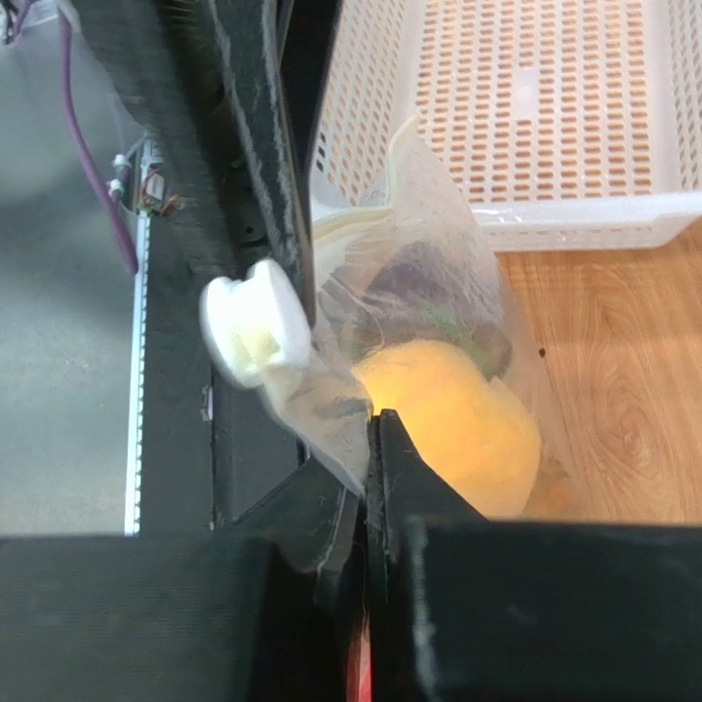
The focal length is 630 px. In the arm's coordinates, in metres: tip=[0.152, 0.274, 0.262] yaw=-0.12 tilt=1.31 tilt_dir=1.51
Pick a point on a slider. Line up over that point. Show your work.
Slider: pixel (256, 327)
Going straight down, the gripper lands at: (363, 421)
Error right in the picture ≈ 0.000 m
Error up in the picture ≈ -0.006 m, ignoring height (the point only appears above the landing spot because of the viewpoint)
Picture right, in the arm's axes = (cos(yaw), sin(yaw)) = (cos(-0.12), sin(-0.12)) = (0.993, -0.120)
Picture up, in the arm's axes = (-sin(yaw), cos(yaw)) = (0.120, 0.993)
Move = error right × picture right + error up × picture up = 0.000 × (0.993, -0.120) + (-0.006) × (0.120, 0.993) = (-0.001, -0.006) m
New position = tip + move = (0.152, 0.274) + (-0.001, -0.006) = (0.151, 0.268) m
Distance to move = √((-0.001)² + (-0.006)²) = 0.006 m
Already lined up (within 0.02 m)? 0.006 < 0.02, so yes
